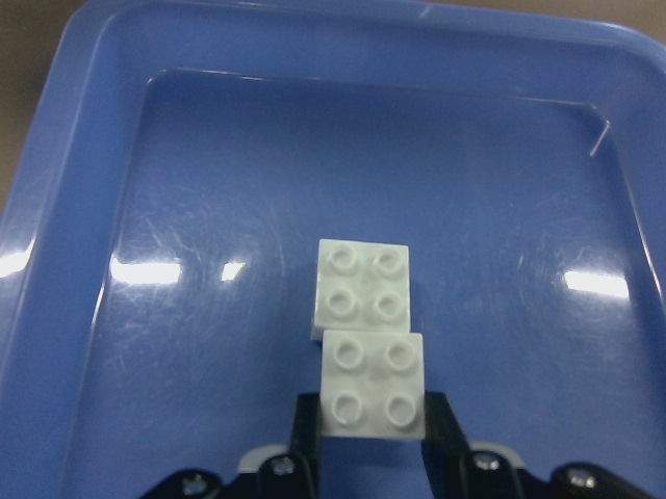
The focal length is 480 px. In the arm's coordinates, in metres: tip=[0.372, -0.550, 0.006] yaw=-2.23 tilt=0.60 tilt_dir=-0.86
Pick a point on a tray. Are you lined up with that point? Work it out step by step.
Tray: pixel (73, 311)
Where the gripper would land if it went straight down: (370, 423)
Offset right in the image ≈ -0.101 m
Offset up in the image ≈ 0.036 m
Image right, in the arm's axes = (cos(yaw), sin(yaw)) = (cos(-2.23), sin(-2.23)) = (-0.612, -0.790)
Image up, in the arm's axes = (-sin(yaw), cos(yaw)) = (0.790, -0.612)
Move = offset right * image right + offset up * image up = -0.101 * (-0.612, -0.790) + 0.036 * (0.790, -0.612) = (0.090, 0.058) m
New position = tip + move = (0.372, -0.550) + (0.090, 0.058) = (0.462, -0.492) m
Distance to move = sqrt(0.090^2 + 0.058^2) = 0.107 m
Lined up (within 0.02 m)? 0.107 >= 0.02, so no
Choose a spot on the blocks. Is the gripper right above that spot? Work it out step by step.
Blocks: pixel (366, 338)
Where the gripper would land if it went straight down: (370, 423)
Offset right in the image ≈ -0.003 m
Offset up in the image ≈ 0.024 m
Image right, in the arm's axes = (cos(yaw), sin(yaw)) = (cos(-2.23), sin(-2.23)) = (-0.612, -0.790)
Image up, in the arm's axes = (-sin(yaw), cos(yaw)) = (0.790, -0.612)
Move = offset right * image right + offset up * image up = -0.003 * (-0.612, -0.790) + 0.024 * (0.790, -0.612) = (0.021, -0.012) m
New position = tip + move = (0.372, -0.550) + (0.021, -0.012) = (0.393, -0.562) m
Distance to move = sqrt(0.021^2 + (-0.012)^2) = 0.024 m
Lined up (within 0.02 m)? 0.024 >= 0.02, so no
